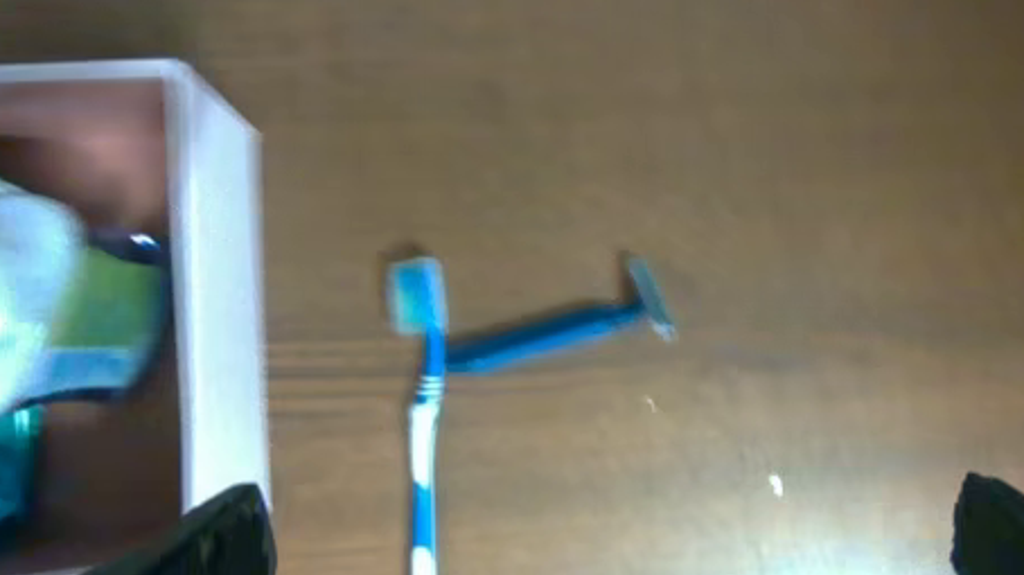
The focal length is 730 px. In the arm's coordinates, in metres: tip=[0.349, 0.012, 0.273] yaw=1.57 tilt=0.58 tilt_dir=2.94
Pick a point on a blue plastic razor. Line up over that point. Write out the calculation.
Blue plastic razor: pixel (486, 352)
Where the gripper would land: (516, 401)
Offset right in the picture ≈ -0.015 m
Offset up in the picture ≈ 0.025 m
Picture right, in the arm's axes = (cos(yaw), sin(yaw)) = (cos(1.57), sin(1.57)) = (0.001, 1.000)
Picture up, in the arm's axes = (-sin(yaw), cos(yaw)) = (-1.000, 0.001)
Move = offset right * picture right + offset up * picture up = -0.015 * (0.001, 1.000) + 0.025 * (-1.000, 0.001) = (-0.025, -0.015) m
Target = tip + move = (0.349, 0.012) + (-0.025, -0.015) = (0.324, -0.003) m
Length of the move = sqrt((-0.025)^2 + (-0.015)^2) = 0.029 m
Lined up already (within 0.02 m)? 0.029 >= 0.02, so no
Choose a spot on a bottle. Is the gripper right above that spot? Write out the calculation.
Bottle: pixel (19, 296)
Where the gripper would land: (516, 401)
Offset right in the picture ≈ -0.174 m
Offset up in the picture ≈ 0.042 m
Picture right, in the arm's axes = (cos(yaw), sin(yaw)) = (cos(1.57), sin(1.57)) = (0.001, 1.000)
Picture up, in the arm's axes = (-sin(yaw), cos(yaw)) = (-1.000, 0.001)
Move = offset right * picture right + offset up * picture up = -0.174 * (0.001, 1.000) + 0.042 * (-1.000, 0.001) = (-0.042, -0.174) m
Target = tip + move = (0.349, 0.012) + (-0.042, -0.174) = (0.307, -0.162) m
Length of the move = sqrt((-0.042)^2 + (-0.174)^2) = 0.179 m
Lined up (within 0.02 m)? 0.179 >= 0.02, so no
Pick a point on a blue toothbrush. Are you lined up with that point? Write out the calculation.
Blue toothbrush: pixel (416, 273)
Where the gripper would land: (516, 401)
Offset right in the picture ≈ -0.051 m
Offset up in the picture ≈ 0.064 m
Picture right, in the arm's axes = (cos(yaw), sin(yaw)) = (cos(1.57), sin(1.57)) = (0.001, 1.000)
Picture up, in the arm's axes = (-sin(yaw), cos(yaw)) = (-1.000, 0.001)
Move = offset right * picture right + offset up * picture up = -0.051 * (0.001, 1.000) + 0.064 * (-1.000, 0.001) = (-0.064, -0.051) m
Target = tip + move = (0.349, 0.012) + (-0.064, -0.051) = (0.285, -0.039) m
Length of the move = sqrt((-0.064)^2 + (-0.051)^2) = 0.082 m
Lined up (within 0.02 m)? 0.082 >= 0.02, so no
